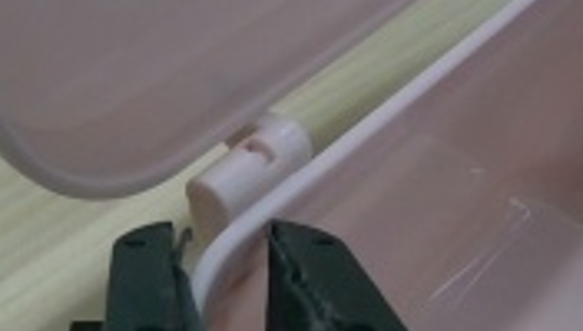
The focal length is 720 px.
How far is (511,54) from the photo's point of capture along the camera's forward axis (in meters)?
0.179

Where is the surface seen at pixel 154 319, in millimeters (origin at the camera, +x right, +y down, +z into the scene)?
(-15, 17, 77)

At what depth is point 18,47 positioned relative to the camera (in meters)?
0.084

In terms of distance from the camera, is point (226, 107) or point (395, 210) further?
point (395, 210)

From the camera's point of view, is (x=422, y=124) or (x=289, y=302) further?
(x=422, y=124)

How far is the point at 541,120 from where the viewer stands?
9.19 inches

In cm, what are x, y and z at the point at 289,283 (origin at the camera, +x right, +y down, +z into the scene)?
(0.0, 1.5, 8.9)

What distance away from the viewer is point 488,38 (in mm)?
157

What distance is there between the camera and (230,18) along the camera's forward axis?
0.116 metres

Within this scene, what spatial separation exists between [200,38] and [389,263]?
10.8 cm

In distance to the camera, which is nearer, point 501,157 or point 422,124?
point 422,124

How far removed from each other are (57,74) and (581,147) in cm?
21.3

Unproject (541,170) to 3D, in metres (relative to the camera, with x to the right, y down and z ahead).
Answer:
(0.084, 0.003, 0.266)

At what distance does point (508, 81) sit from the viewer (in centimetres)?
18.7

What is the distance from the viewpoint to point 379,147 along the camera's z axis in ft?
0.442

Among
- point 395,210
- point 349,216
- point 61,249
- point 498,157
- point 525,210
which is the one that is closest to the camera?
point 349,216

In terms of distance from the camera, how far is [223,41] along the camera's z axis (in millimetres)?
116

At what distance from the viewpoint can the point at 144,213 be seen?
0.265m

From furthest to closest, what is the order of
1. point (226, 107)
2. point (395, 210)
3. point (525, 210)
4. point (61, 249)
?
point (525, 210) > point (61, 249) > point (395, 210) > point (226, 107)

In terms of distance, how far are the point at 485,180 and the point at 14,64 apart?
0.167m

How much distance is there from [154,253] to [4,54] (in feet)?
0.104

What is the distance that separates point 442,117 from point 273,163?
54mm

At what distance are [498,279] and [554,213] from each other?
0.040 metres
